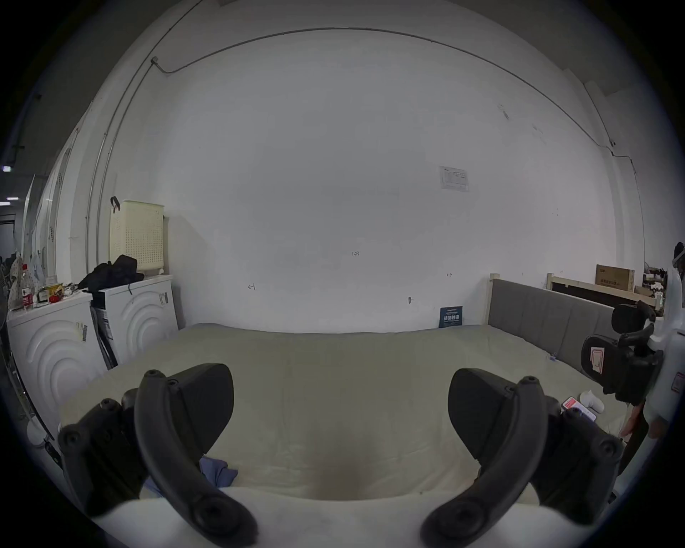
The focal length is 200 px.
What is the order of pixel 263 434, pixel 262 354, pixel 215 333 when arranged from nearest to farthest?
pixel 263 434, pixel 262 354, pixel 215 333

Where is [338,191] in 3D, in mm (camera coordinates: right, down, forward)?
(-24, -484, 1111)

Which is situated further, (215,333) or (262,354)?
(215,333)

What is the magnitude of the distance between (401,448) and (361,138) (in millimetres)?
1455

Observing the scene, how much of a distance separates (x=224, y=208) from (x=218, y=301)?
60.5 centimetres

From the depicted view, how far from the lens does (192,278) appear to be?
1.16m

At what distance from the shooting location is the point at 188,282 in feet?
3.81

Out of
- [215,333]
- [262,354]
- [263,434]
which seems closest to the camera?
[263,434]

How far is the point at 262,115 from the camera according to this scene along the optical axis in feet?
3.36

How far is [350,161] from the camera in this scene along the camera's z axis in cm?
109.0

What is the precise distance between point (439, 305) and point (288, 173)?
4.085 feet

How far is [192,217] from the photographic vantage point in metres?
1.11

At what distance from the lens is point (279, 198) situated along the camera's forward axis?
1107 mm

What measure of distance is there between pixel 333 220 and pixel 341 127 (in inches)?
24.43

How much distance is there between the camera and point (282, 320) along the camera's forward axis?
118.7 centimetres

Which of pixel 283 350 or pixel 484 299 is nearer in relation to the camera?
pixel 283 350

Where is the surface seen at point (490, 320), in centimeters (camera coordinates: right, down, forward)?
(96.9, 30.2, 108.5)

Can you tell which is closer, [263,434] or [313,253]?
[263,434]

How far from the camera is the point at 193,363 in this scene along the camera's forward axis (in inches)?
26.09

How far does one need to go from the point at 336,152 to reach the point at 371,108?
43.3 centimetres

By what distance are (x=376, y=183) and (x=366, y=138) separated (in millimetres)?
314

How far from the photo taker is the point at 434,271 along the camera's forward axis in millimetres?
1178

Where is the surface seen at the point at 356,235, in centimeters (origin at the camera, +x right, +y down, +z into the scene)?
(8.0, -22.7, 114.4)
